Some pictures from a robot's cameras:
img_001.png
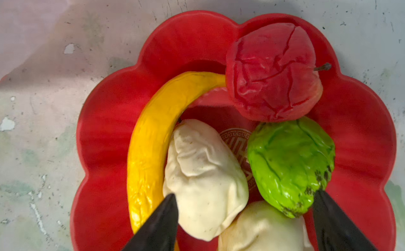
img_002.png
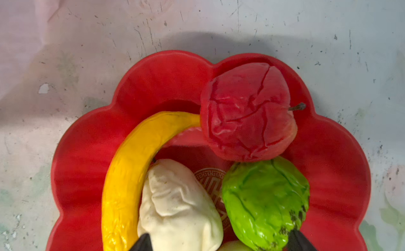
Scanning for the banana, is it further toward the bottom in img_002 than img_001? yes
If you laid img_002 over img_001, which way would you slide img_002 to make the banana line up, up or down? up
